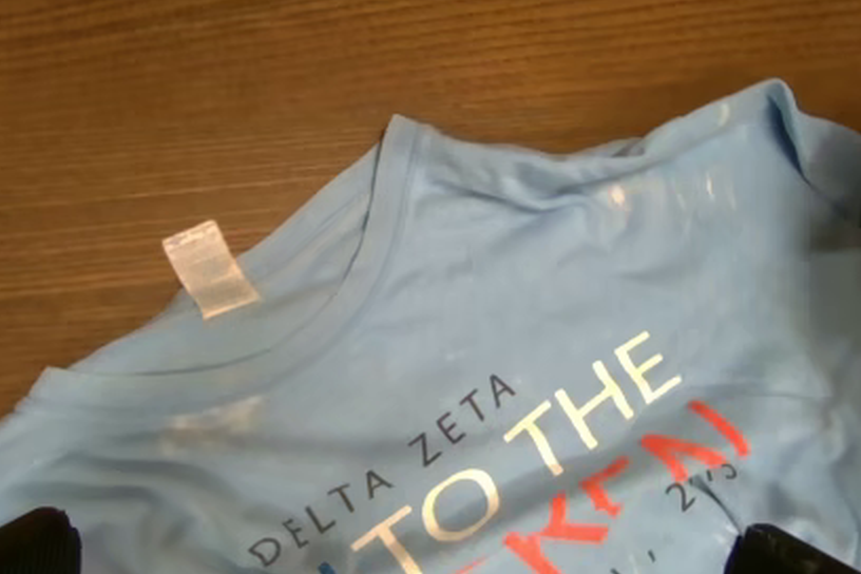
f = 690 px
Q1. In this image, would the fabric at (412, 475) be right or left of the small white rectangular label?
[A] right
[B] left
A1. [A]

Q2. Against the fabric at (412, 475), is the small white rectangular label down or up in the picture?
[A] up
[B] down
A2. [A]

